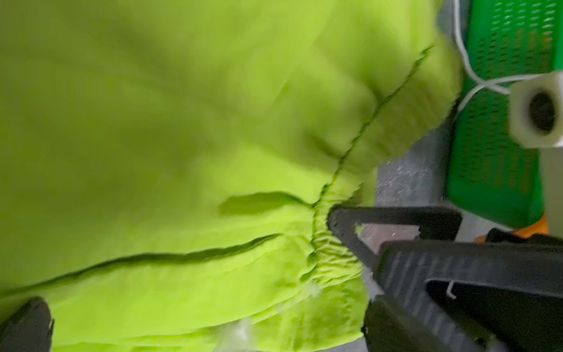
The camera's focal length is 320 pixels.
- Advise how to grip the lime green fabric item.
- Pinch it gently at the gathered edge.
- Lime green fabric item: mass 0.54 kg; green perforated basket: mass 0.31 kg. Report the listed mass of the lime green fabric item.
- The lime green fabric item has a listed mass of 0.54 kg.
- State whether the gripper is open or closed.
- Open
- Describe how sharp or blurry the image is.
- Somewhat soft and blurry.
- What is the depth value of the gathered elastic waistband near 394,124? (in inches) No need to be exact. Format: JSON
- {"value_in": 8}
